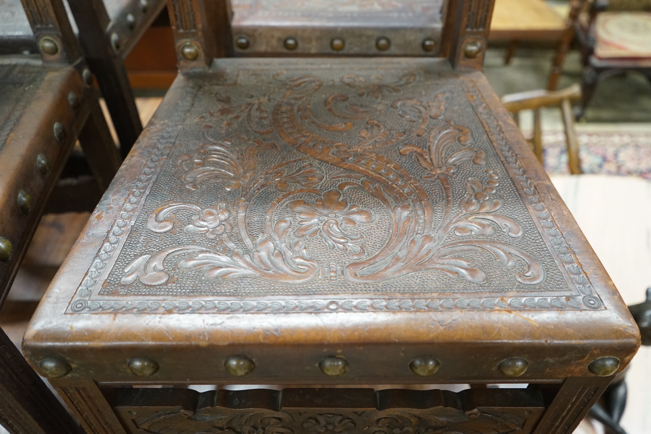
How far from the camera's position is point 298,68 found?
93 cm

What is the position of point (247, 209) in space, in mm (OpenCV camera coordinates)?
(-107, -10, 624)

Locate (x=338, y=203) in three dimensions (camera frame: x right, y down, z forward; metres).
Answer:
(0.02, -0.02, 0.64)

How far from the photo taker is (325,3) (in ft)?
3.67

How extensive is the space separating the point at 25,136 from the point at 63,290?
0.32 meters

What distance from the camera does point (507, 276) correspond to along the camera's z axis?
1.76 ft

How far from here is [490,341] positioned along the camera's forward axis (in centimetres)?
49

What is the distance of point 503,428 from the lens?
2.11 ft

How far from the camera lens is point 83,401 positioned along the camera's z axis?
58 centimetres

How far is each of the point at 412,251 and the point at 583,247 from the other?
0.21 metres

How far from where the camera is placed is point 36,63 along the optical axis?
868mm

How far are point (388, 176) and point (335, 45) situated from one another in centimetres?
51

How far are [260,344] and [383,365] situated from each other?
0.14 meters

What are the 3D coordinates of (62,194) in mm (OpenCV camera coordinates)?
(-704, -61, 1215)

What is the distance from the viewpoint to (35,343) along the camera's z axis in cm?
48

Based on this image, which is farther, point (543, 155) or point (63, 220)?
point (543, 155)

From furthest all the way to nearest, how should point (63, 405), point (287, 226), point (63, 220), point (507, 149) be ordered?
1. point (63, 220)
2. point (63, 405)
3. point (507, 149)
4. point (287, 226)

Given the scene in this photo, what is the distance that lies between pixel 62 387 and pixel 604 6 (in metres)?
2.31

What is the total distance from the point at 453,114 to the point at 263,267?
458 mm

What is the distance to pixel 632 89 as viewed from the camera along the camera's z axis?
2.45m

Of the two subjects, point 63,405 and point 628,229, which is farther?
point 628,229

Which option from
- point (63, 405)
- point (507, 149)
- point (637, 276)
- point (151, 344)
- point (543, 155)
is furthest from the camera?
point (543, 155)

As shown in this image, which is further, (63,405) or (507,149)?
(63,405)
